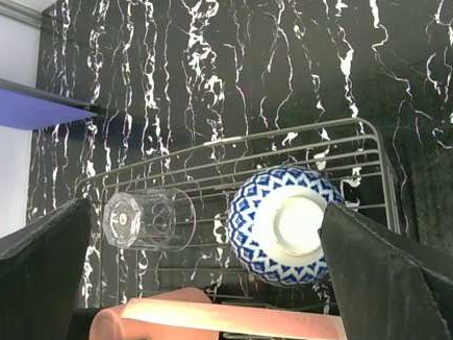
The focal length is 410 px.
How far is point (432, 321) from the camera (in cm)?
7.4
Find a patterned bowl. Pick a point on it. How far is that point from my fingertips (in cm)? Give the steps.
Where the fingertips would meet: pixel (201, 207), depth ≈ 14.9 cm
Patterned bowl: pixel (277, 207), depth ≈ 34.7 cm
Forward = object depth − fingertip depth = 34.7 − 14.9 = 19.8 cm
Right of the fingertips ≈ 6.2 cm
Down from the fingertips ≈ 2.6 cm
Straight-line distance = √(forward² + right² + down²) = √(19.8² + 6.2² + 2.6²) = 20.9 cm
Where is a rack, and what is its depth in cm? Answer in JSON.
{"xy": [344, 148], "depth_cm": 43.1}
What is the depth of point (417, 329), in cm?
8.0
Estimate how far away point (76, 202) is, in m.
0.14
